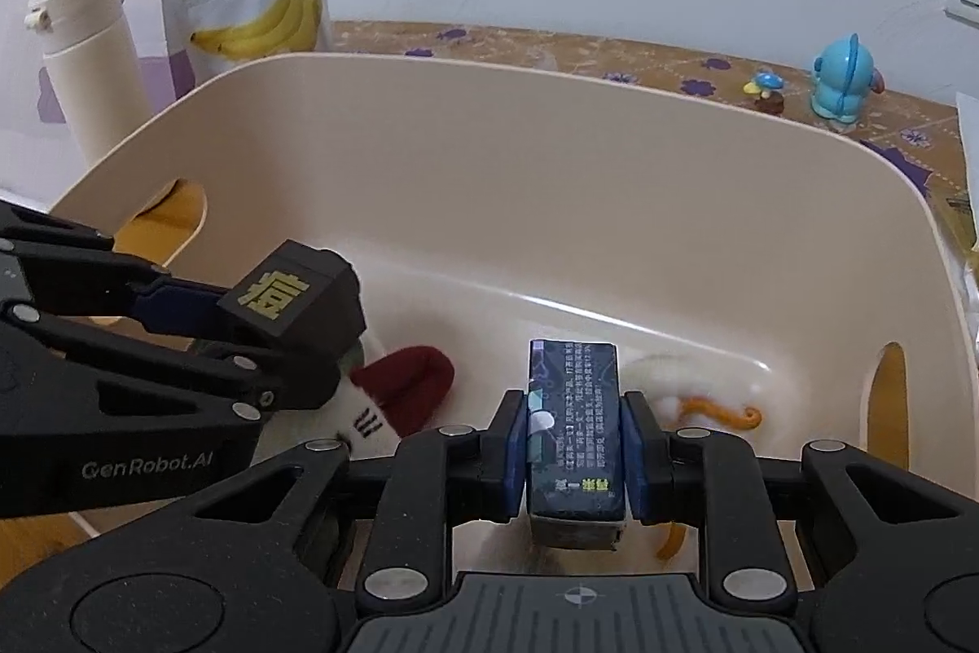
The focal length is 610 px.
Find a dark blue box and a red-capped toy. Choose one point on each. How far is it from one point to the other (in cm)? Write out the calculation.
Dark blue box: at (576, 426), depth ≈ 12.3 cm
Red-capped toy: at (410, 382), depth ≈ 23.4 cm
Difference in the image plane ≈ 6.8 cm
Depth difference = 23.4 - 12.3 = 11.1 cm
Straight-line distance = √(difference in the image plane² + depth difference²) = √(6.8² + 11.1²) = 13.0 cm
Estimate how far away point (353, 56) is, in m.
0.24
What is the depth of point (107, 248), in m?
0.16
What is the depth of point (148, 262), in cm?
16.1
